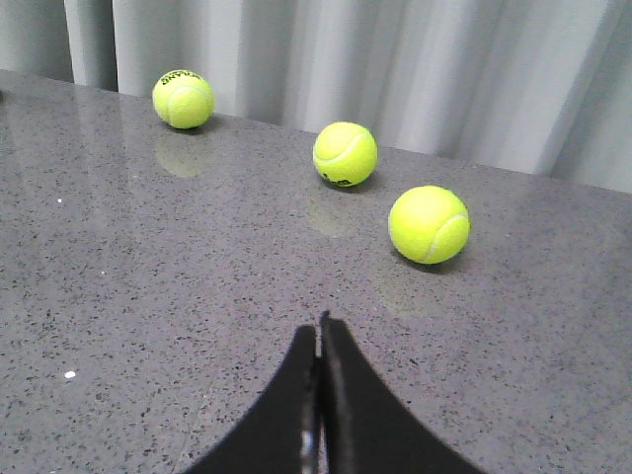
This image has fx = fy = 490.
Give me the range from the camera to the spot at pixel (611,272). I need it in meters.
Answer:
Approx. 0.459 meters.
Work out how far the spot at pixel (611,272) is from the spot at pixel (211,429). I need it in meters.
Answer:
Approx. 0.391 meters.
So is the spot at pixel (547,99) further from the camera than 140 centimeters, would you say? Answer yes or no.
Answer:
No.
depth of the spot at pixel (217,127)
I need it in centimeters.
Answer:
Approx. 60.5 centimeters.
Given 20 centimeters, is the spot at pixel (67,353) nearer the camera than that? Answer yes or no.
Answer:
No.
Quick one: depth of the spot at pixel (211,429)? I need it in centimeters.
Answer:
Approx. 26.8 centimeters.
